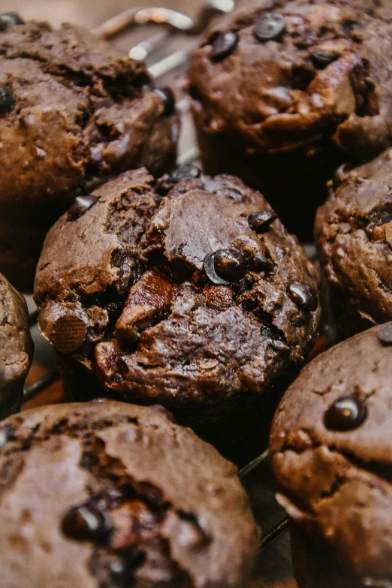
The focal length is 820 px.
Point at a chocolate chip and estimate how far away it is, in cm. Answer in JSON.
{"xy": [85, 523], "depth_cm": 17.3}
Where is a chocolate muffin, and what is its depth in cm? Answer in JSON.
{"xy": [179, 300], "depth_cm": 21.7}
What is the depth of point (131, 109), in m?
0.25
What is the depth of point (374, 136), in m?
0.25
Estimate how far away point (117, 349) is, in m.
0.21
